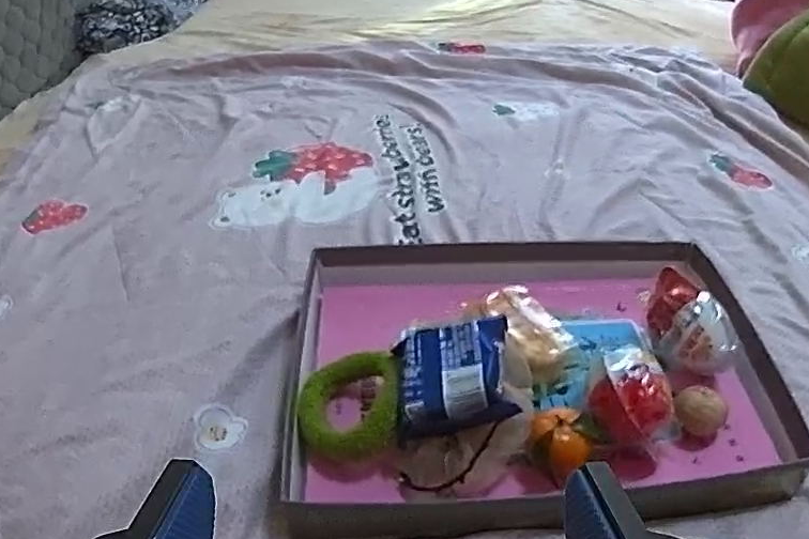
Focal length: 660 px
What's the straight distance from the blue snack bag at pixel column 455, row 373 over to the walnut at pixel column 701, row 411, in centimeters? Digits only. 14.9
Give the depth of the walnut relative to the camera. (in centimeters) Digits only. 35.2
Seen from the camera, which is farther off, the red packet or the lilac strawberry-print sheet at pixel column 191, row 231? lilac strawberry-print sheet
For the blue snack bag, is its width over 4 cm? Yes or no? Yes
